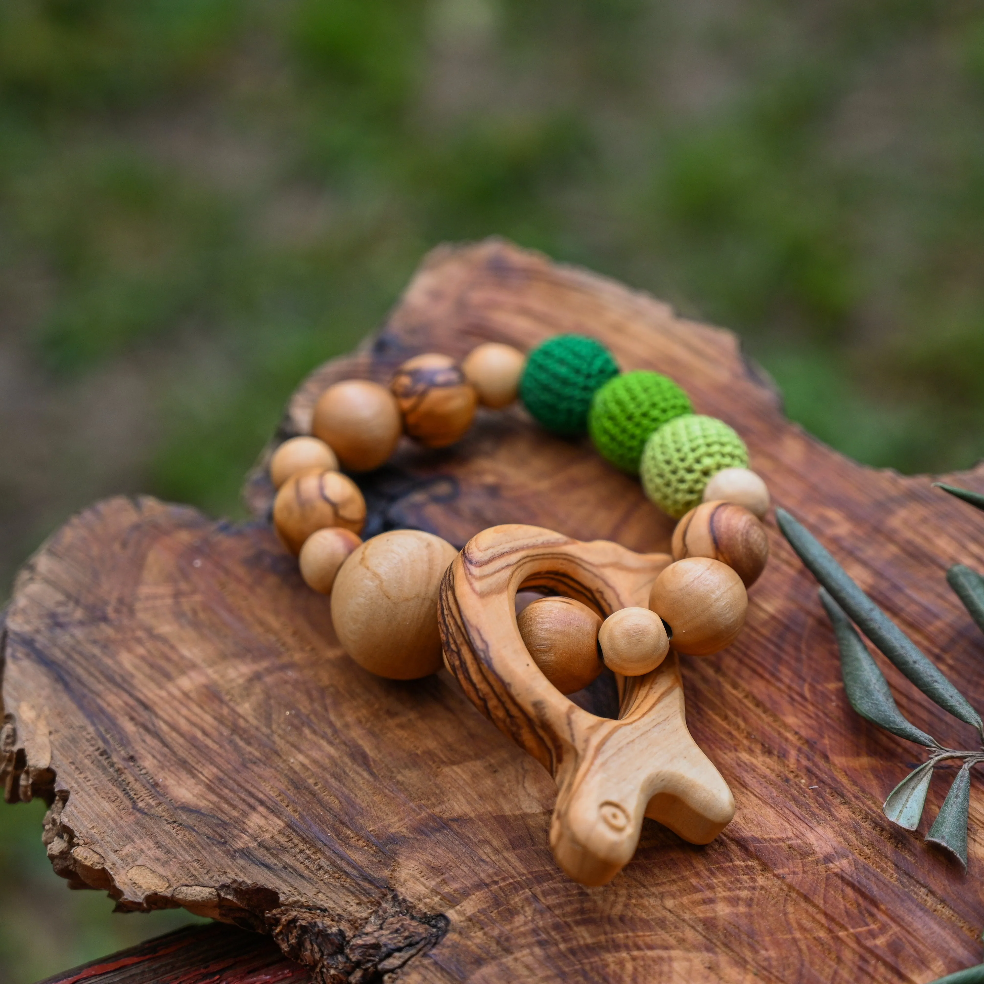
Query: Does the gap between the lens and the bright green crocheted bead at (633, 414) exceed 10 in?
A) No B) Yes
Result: B
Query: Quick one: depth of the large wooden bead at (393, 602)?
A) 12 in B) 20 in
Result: A
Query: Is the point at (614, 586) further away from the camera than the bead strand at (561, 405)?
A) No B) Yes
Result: A
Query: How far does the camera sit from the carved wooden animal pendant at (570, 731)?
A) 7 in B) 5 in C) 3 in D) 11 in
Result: D
